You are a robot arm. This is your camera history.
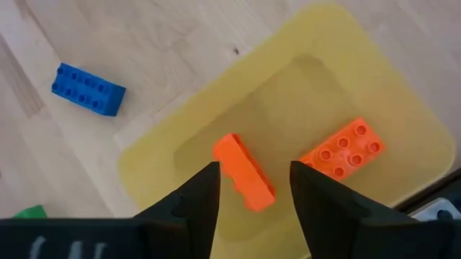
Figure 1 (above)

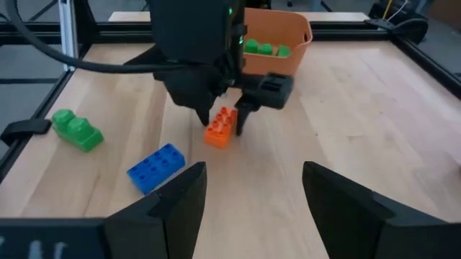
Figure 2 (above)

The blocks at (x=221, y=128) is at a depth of 325 millimetres.
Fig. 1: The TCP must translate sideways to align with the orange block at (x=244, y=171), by 1 millimetre left.
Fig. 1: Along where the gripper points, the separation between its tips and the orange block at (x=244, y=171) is 64 millimetres.
